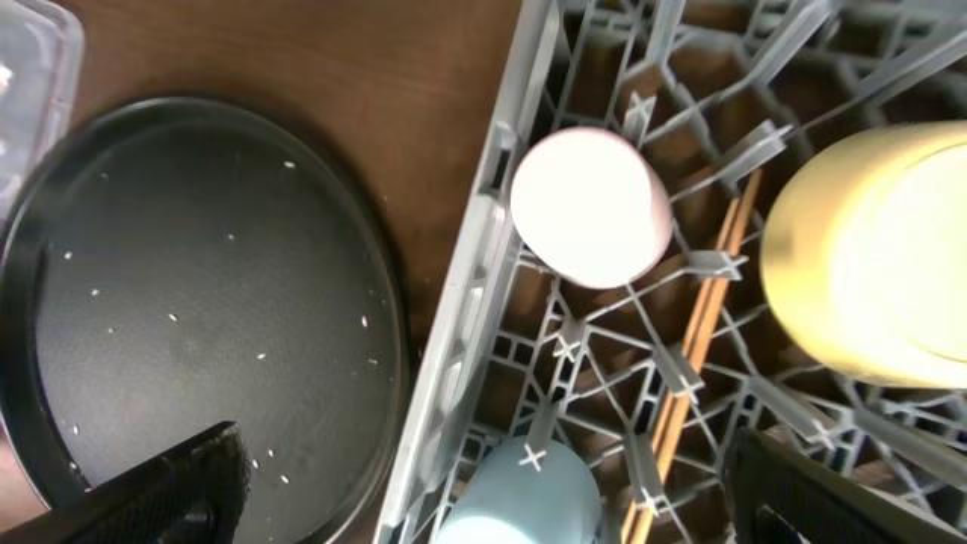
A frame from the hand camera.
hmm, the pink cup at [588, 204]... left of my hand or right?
right
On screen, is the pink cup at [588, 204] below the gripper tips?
no
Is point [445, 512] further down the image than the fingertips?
yes
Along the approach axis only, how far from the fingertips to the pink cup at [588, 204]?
11.9 centimetres
